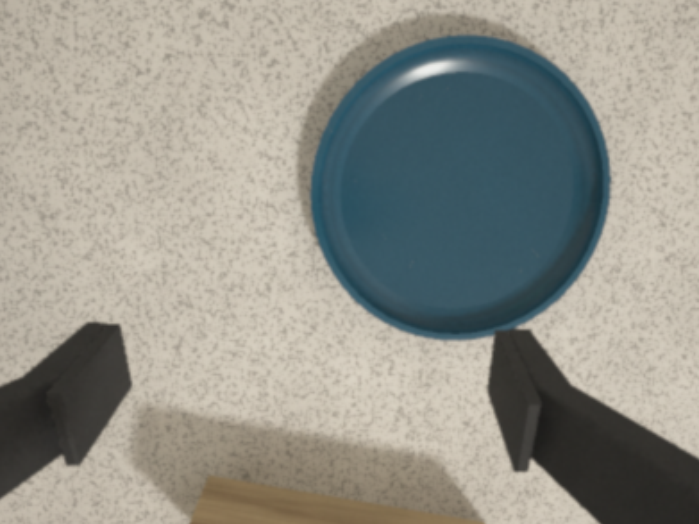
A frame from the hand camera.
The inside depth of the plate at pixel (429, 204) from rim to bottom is 10 millimeters.
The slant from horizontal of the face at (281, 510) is 90 deg.
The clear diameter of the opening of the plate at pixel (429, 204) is 140 millimeters.
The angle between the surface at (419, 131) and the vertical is 90 deg.
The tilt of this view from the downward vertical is 11 deg.
